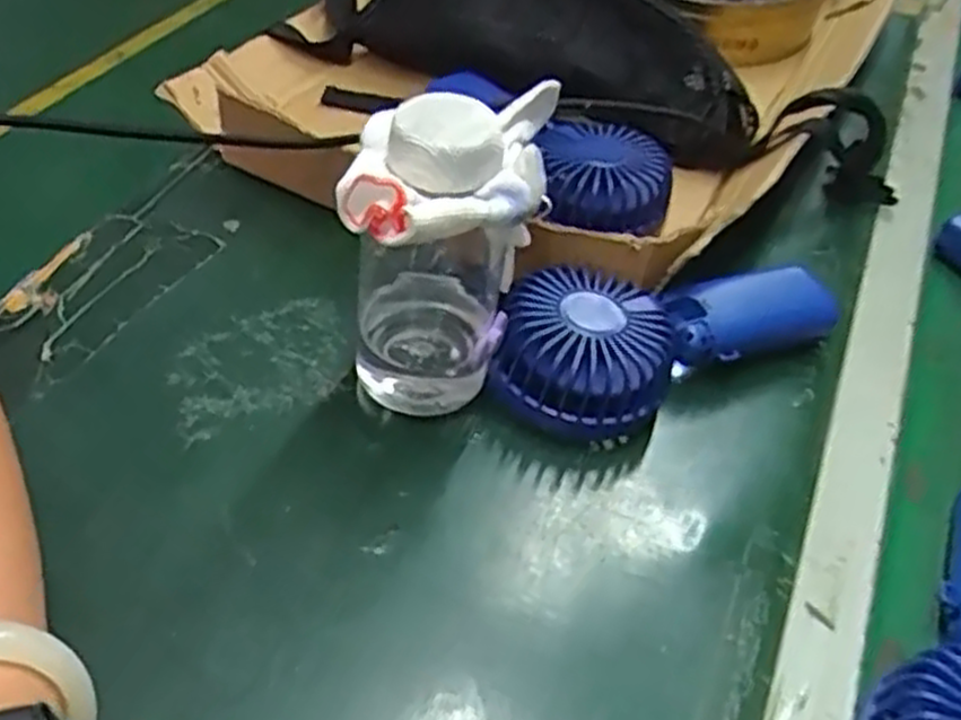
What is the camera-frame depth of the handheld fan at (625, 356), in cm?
45.7
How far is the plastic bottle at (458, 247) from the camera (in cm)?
40.7
